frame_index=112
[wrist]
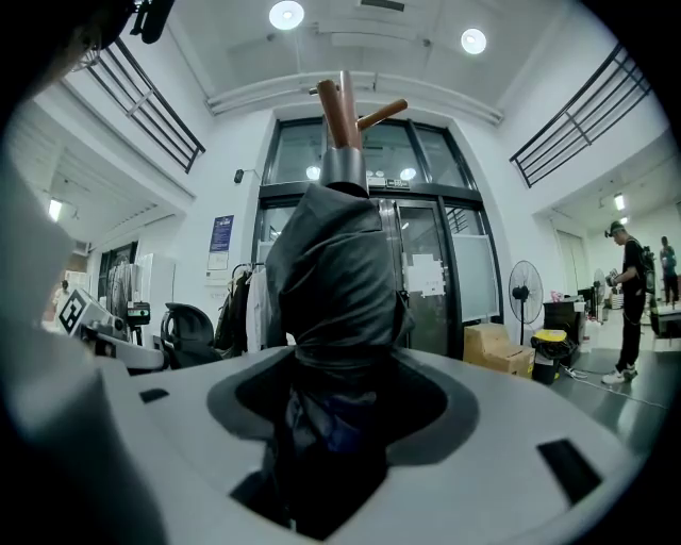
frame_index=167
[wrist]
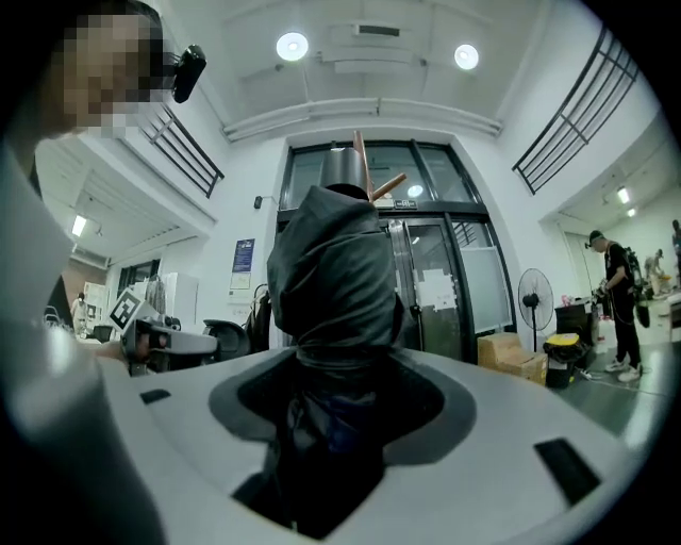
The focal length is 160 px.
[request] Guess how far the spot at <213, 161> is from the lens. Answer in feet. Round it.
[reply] 7 feet
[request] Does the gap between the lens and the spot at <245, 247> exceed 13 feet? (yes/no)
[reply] no
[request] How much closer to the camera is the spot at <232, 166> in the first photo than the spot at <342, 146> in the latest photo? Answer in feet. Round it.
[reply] 3 feet
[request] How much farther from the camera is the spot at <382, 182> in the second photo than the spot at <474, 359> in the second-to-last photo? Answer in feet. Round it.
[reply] 4 feet
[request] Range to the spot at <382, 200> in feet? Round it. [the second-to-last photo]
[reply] 6 feet
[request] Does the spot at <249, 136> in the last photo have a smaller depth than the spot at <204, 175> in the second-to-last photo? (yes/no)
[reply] no
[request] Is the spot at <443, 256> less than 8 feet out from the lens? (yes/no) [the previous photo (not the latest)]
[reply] yes
